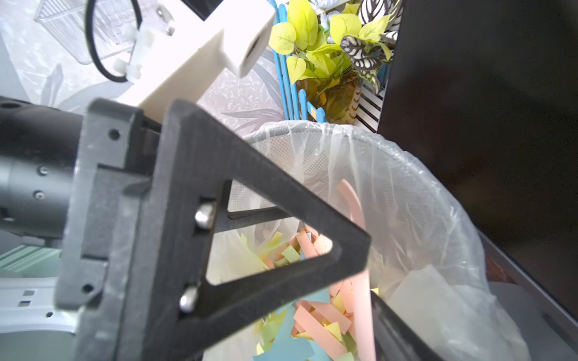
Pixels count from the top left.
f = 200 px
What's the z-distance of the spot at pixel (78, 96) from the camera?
Depth: 38 centimeters.
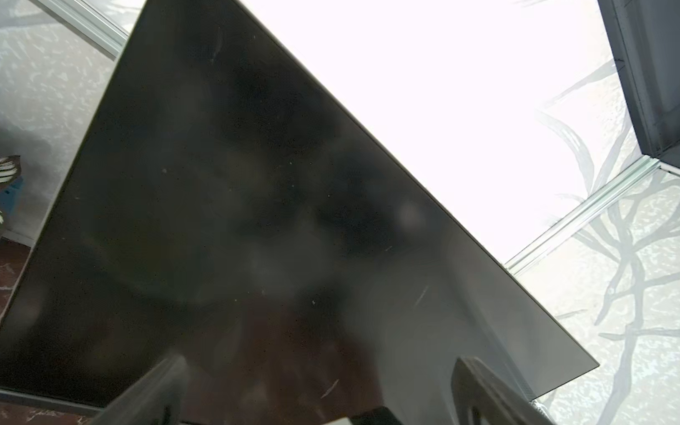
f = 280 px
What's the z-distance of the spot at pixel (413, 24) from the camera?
Depth: 47 centimeters.
